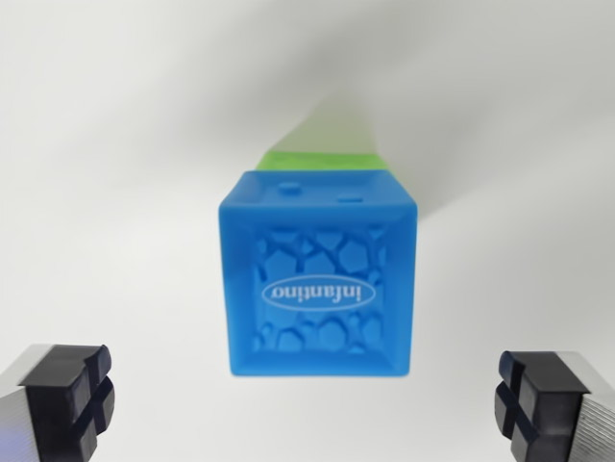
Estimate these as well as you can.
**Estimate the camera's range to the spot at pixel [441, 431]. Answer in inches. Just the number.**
10.9

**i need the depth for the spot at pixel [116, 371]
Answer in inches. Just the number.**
10.6

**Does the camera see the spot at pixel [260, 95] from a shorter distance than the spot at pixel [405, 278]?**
no

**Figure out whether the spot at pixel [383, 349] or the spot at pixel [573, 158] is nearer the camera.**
spot at pixel [383, 349]

